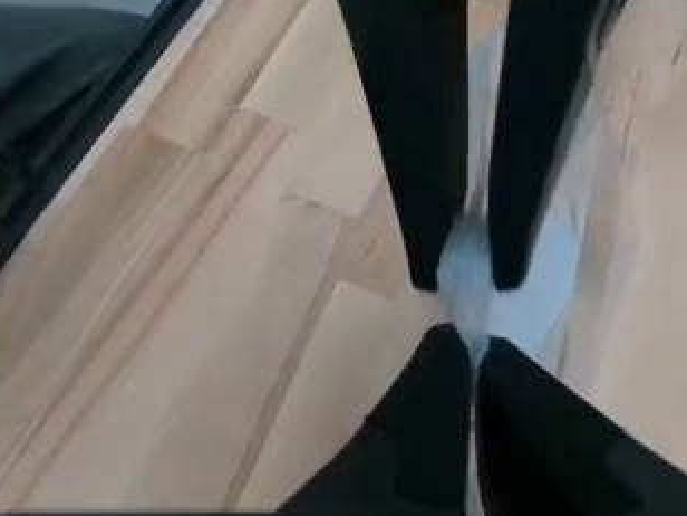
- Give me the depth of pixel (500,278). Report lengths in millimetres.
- 106 millimetres
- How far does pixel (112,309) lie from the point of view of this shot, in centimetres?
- 33.3 centimetres
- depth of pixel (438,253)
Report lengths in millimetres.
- 109 millimetres
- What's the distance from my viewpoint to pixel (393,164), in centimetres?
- 10.7 centimetres
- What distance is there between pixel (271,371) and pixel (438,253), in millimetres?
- 228 millimetres
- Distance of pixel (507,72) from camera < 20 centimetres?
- Yes
